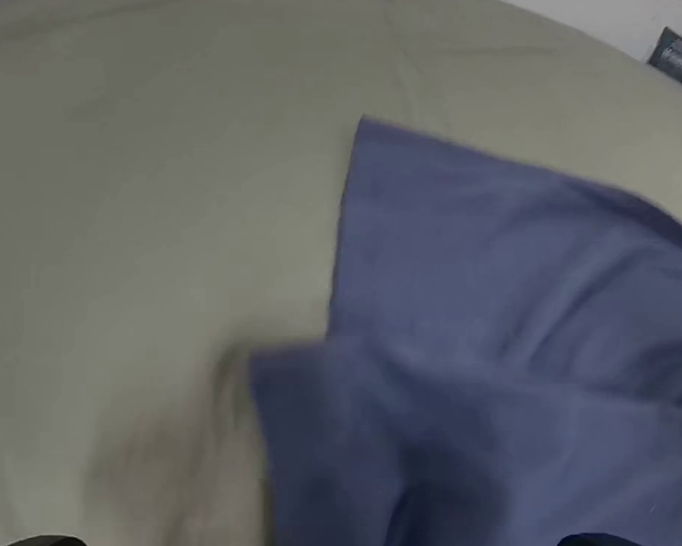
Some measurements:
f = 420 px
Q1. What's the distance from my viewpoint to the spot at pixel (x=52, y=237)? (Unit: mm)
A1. Approximately 206 mm.

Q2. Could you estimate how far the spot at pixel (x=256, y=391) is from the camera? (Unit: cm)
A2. Approximately 16.9 cm.

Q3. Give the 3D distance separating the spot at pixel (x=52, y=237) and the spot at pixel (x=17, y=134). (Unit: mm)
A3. Approximately 141 mm.

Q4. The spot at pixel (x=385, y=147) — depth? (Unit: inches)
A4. Approximately 11.4 in.

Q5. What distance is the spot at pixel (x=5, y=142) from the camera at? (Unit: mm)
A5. Approximately 255 mm.

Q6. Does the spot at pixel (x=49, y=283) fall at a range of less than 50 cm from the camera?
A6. Yes.

